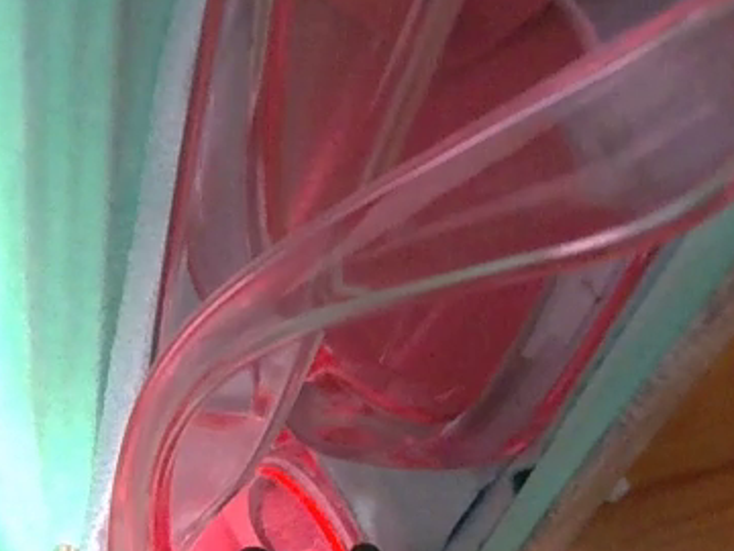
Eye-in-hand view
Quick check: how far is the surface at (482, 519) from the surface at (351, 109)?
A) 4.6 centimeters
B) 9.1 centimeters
A
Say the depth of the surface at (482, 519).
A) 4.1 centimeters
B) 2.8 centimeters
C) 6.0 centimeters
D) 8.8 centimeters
D
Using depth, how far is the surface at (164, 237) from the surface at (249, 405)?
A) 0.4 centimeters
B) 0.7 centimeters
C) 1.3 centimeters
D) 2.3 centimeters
D
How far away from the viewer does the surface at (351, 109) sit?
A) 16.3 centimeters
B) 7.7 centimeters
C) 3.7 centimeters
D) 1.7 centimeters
B
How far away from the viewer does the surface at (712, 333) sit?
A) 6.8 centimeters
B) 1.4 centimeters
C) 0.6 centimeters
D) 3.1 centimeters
A
